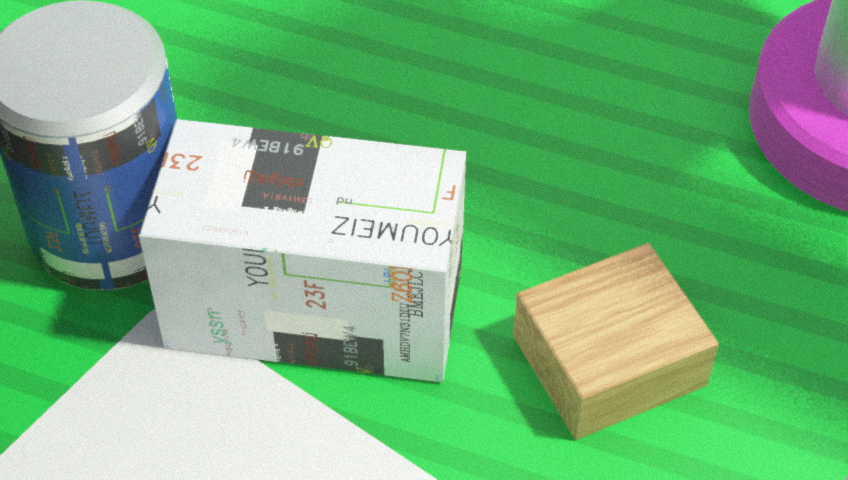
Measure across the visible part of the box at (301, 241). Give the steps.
Real size ~ 9.8 cm
Endpoints: (287, 362), (314, 135)
Size in the image = sqrt((314 - 287)**2 + (362 - 135)**2) = 229 px
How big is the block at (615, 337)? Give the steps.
Real size ~ 7.1 cm
Endpoints: (534, 371), (692, 306)
Size in the image = sqrt((692 - 534)**2 + (371 - 306)**2) = 171 px
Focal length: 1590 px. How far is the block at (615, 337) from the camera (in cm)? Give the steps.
Depth = focal length * real size / size in the image = 1590 * 7.1 / 171 = 66.0 cm
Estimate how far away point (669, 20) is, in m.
0.800
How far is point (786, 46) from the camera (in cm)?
74.1
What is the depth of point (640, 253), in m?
0.670
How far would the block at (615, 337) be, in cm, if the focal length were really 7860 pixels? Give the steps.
Depth = focal length * real size / size in the image = 7860 * 7.1 / 171 = 326.4 cm
